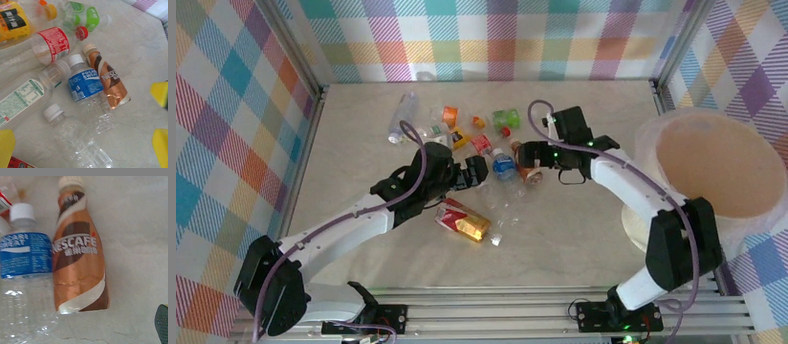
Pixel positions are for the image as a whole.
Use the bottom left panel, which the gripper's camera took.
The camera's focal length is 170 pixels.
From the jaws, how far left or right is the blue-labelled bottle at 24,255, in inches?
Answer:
left: 2 in
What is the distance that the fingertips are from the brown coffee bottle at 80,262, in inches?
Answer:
3 in
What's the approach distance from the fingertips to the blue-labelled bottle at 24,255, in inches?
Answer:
4 in
